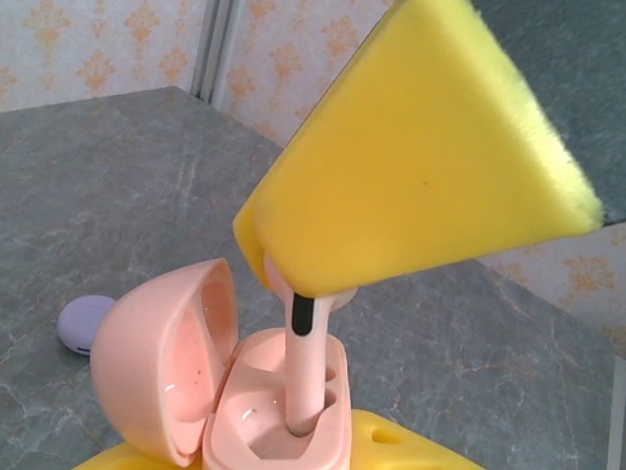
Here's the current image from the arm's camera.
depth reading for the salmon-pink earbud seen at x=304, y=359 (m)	0.07
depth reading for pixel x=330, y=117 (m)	0.06
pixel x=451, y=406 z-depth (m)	0.42
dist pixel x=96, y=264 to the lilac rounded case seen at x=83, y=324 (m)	0.09
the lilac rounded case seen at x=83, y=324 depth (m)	0.33
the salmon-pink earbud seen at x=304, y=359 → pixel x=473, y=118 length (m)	0.04
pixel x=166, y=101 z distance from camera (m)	0.73
